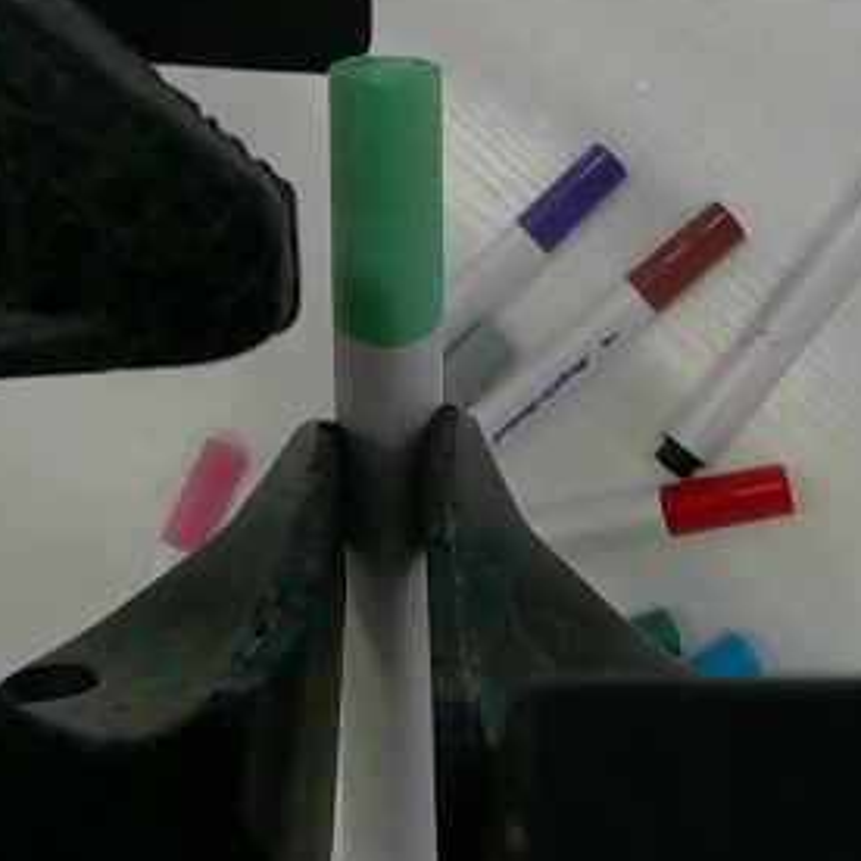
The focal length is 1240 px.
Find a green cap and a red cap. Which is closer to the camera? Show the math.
Green cap: at (385, 98), depth ≈ 12.7 cm
Red cap: at (712, 232), depth ≈ 30.5 cm
Comparison: 12.7 < 30.5
Closer to the camera: green cap
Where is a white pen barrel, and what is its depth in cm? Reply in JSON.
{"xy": [503, 269], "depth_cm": 32.2}
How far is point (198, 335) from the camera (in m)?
0.084
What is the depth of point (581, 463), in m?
0.309
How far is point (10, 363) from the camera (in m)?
0.083
